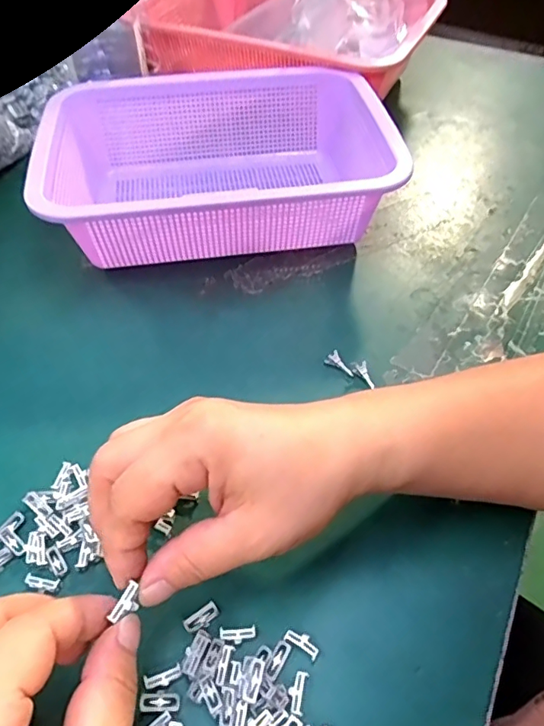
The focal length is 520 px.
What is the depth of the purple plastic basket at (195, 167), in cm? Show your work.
Edges: (24, 187), (407, 147)
Real size ≈ 31.4 cm
Size in the image = √((407 − 24)² + (187 − 147)²) = 385 px
Depth = focal length × real size / size in the image = 520 × 31.4 / 385 = 42.4 cm
